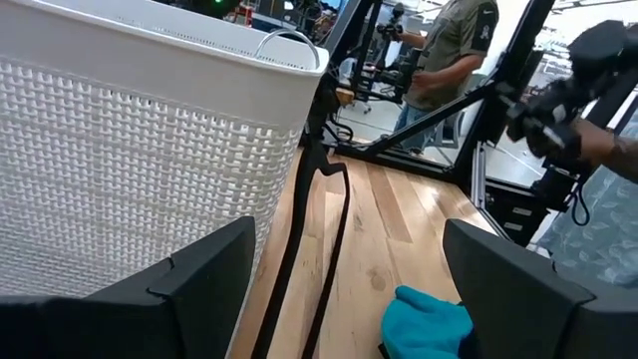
1. What's the approach distance from the fingertips to the bright teal cloth at x=429, y=321? (in mm) Use a full sentence.
To be level with the bright teal cloth at x=429, y=321, the gripper must still advance 174 mm.
2. Which gripper-frame move puts the fingers right at the white woven basket at x=130, y=171? (in mm) Use a full sentence.
I can touch the white woven basket at x=130, y=171 with my fingertips by moving 105 mm left, 7 mm up and 54 mm forward.
3. Camera view: the bright teal cloth at x=429, y=321 left or right of the gripper? Use a full sentence.
To reach the bright teal cloth at x=429, y=321, the hand has to go right.
